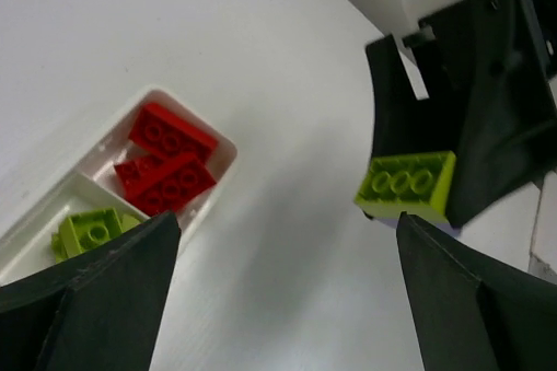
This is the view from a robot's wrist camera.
<question>If the camera were level and pointing due north, would the white plastic tray near (90, 186) be toward the east or west?
Options: west | east</question>
<answer>west</answer>
<question>Want the yellow-green brick near (412, 184) closer to the image centre? Push it from which side, right or left?
Options: right | left</question>
<answer>right</answer>
